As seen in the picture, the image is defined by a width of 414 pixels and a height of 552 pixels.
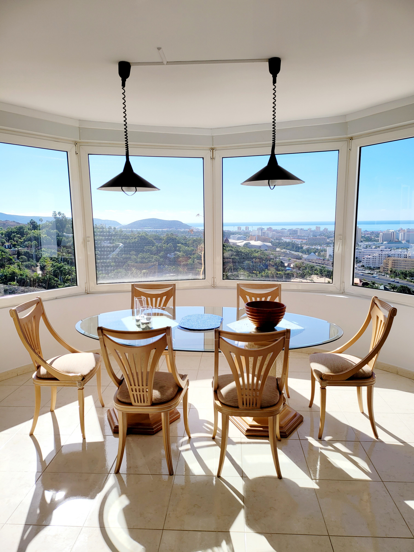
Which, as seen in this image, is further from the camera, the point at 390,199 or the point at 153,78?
the point at 390,199

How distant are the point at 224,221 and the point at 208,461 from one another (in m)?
2.94

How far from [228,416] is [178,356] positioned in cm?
203

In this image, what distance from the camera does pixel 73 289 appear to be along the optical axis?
13.6 feet

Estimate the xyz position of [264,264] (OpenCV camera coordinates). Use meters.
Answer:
(0.74, -0.15, 4.50)

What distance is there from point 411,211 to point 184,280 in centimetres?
265

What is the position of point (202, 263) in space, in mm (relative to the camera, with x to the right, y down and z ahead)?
(-58, -165, 4625)

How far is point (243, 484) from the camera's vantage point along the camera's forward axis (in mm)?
2090

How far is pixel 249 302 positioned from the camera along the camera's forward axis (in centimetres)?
275

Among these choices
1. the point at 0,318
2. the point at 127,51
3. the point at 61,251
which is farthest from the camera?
the point at 61,251

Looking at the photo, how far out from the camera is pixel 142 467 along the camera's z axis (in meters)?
2.25

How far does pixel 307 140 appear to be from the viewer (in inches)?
159

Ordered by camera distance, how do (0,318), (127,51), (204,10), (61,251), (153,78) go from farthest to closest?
1. (61,251)
2. (0,318)
3. (153,78)
4. (127,51)
5. (204,10)

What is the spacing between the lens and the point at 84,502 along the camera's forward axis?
6.45 feet

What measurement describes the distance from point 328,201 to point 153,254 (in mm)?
2210

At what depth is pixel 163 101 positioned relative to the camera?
127 inches

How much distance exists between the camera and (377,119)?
3557mm

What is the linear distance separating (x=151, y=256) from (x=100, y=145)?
1425 millimetres

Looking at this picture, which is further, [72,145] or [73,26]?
[72,145]

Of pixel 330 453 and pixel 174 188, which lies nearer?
pixel 330 453

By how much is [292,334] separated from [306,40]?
6.16 ft

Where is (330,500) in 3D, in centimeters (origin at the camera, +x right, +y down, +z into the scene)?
(68, 125, 196)

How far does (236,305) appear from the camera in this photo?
14.6 ft
